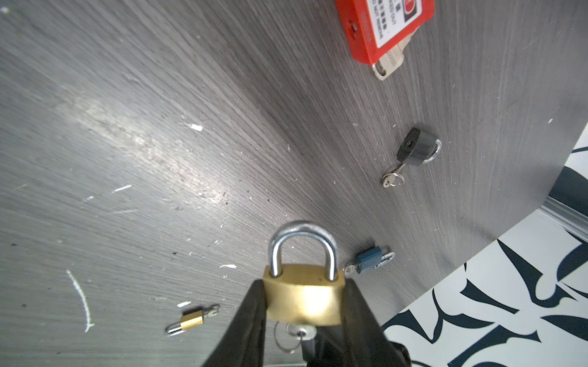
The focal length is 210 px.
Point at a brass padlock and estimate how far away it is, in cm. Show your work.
Location: (303, 288)
Endpoints: (299, 323), (309, 222)
Apparent span = √((309 − 299)² + (323 − 222)²) = 101 px
Real span ≈ 4.3 cm
Depth = focal length × real span ÷ apparent span = 210 × 4.3 ÷ 101 = 8.9 cm
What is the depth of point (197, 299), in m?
0.210
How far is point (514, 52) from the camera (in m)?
0.191
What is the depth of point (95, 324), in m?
0.176
